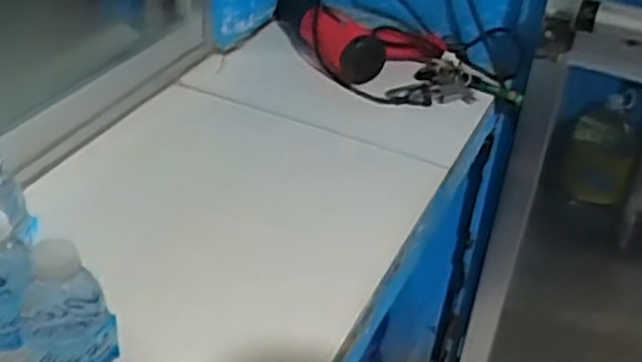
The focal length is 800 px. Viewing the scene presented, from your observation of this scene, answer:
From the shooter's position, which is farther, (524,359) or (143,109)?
(524,359)

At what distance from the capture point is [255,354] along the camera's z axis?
2.408 ft

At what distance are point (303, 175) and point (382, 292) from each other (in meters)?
0.265

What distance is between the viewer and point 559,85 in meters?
1.186

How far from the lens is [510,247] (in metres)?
1.469

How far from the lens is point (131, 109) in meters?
1.113

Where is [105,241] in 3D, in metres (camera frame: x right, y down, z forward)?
(-0.304, 0.086, 1.147)

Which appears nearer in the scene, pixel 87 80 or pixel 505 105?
pixel 87 80

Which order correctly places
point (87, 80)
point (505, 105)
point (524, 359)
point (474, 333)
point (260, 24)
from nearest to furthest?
point (87, 80)
point (505, 105)
point (260, 24)
point (474, 333)
point (524, 359)

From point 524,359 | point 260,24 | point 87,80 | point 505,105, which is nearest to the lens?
point 87,80

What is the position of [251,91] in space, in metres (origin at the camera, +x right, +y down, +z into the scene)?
(-0.098, -0.126, 1.138)

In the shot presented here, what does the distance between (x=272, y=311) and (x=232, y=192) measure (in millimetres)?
188

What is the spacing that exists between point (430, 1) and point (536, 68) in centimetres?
19.9

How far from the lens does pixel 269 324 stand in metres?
1.188

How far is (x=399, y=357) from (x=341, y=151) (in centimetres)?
68.7

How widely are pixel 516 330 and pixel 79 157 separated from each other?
133.9 centimetres

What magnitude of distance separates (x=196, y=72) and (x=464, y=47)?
41.6cm

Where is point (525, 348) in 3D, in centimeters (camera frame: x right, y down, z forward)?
(52.6, 42.9, 204.3)

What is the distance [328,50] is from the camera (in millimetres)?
1219

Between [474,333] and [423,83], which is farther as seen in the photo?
[474,333]

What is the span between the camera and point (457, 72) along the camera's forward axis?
1193mm

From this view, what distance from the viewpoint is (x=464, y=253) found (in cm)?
143.2

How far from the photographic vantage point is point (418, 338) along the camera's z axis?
1607mm
